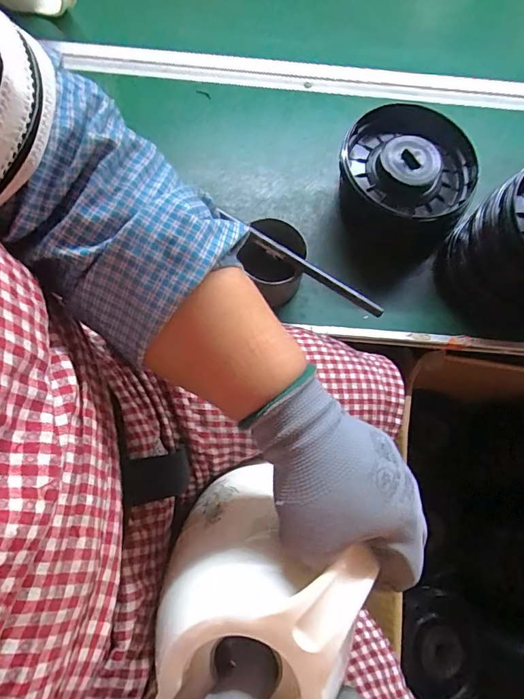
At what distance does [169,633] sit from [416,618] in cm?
47.3

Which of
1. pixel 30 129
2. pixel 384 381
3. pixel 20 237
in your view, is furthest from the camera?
pixel 384 381

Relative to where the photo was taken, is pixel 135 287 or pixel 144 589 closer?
pixel 135 287

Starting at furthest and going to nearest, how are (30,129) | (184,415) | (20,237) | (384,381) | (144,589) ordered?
(384,381) → (184,415) → (144,589) → (20,237) → (30,129)

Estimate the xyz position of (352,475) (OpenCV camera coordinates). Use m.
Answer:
(0.050, 0.069, 0.237)

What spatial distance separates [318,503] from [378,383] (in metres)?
0.209

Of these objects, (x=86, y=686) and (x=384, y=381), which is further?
(x=384, y=381)

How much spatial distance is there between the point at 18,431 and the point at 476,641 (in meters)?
0.633

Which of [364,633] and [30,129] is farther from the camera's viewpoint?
[364,633]

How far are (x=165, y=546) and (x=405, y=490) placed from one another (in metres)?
0.187

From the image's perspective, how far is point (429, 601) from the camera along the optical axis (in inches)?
22.57

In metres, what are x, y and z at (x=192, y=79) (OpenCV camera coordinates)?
(-0.086, -0.331, 0.531)

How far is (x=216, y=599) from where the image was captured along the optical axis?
9.32 inches

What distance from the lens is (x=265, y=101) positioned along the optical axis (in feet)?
1.746

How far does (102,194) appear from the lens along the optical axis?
225mm

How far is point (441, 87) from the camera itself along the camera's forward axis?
53.7cm

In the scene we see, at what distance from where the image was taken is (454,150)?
1.493 feet

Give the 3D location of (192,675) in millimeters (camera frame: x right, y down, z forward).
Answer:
(-39, 185, 246)

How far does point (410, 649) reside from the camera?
56.9cm

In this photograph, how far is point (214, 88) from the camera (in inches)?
20.79

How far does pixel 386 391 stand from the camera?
41.9 centimetres

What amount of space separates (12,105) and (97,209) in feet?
0.178

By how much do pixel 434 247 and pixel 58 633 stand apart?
0.466 m
